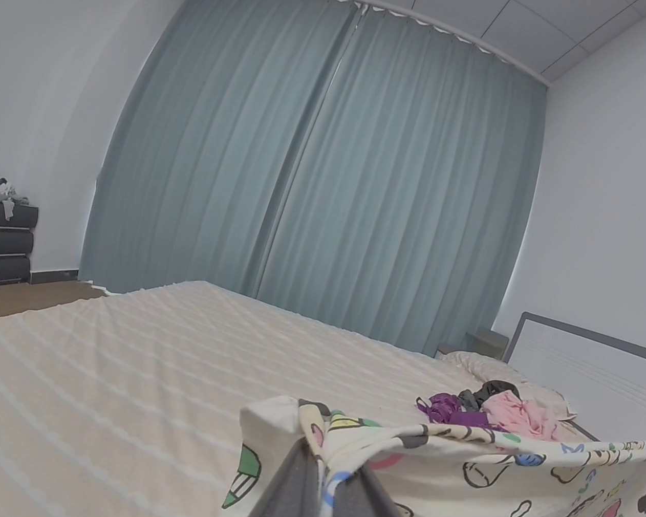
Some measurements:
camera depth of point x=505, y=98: 69.6 inches
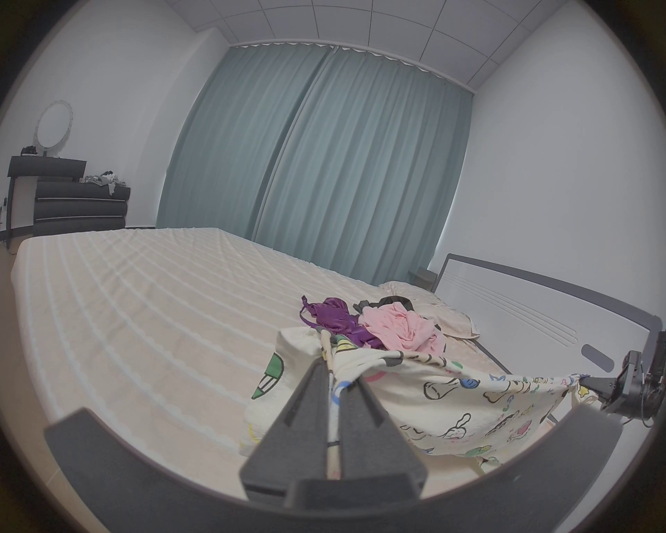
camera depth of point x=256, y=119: 58.1 inches
